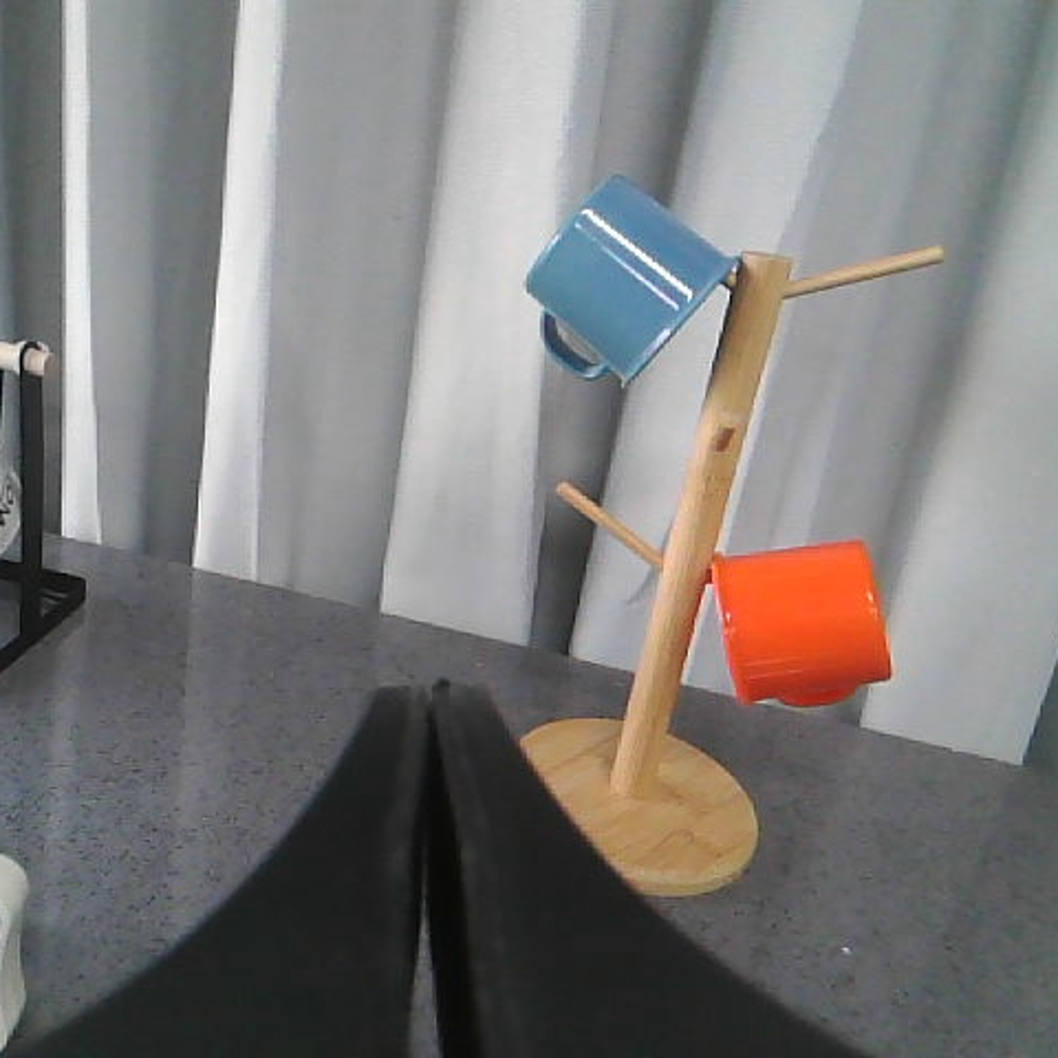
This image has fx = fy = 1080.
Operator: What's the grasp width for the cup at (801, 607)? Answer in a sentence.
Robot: The breadth of the cup at (801, 607) is about 6.9 centimeters.
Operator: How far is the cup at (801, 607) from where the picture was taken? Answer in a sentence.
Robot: The range from the camera to the cup at (801, 607) is 49.0 centimeters.
